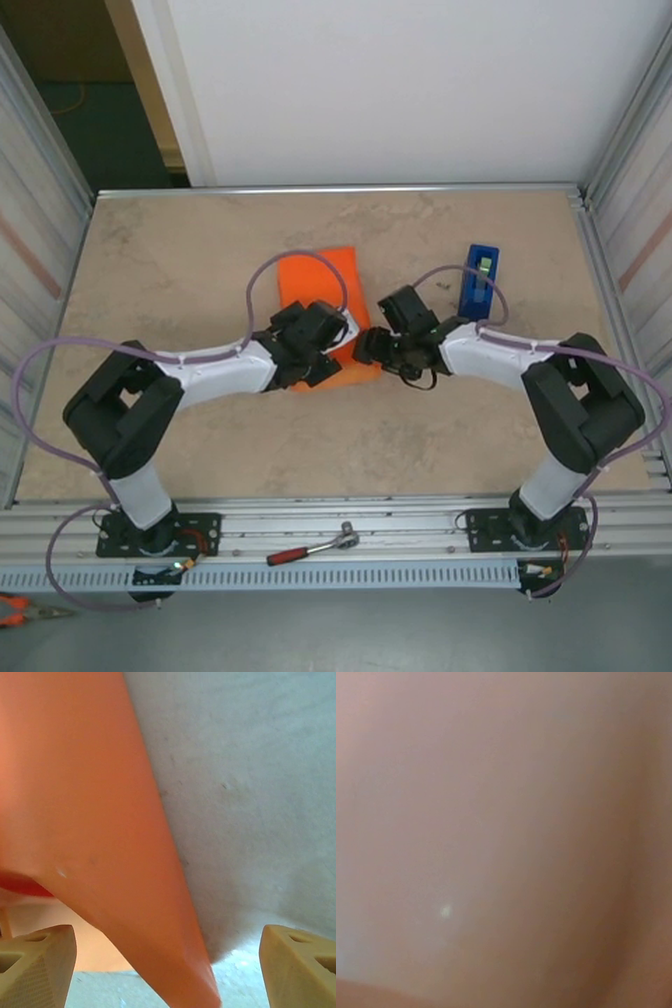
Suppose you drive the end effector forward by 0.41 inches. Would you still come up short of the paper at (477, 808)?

yes

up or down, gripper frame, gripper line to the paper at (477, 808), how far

up: 1.5 inches

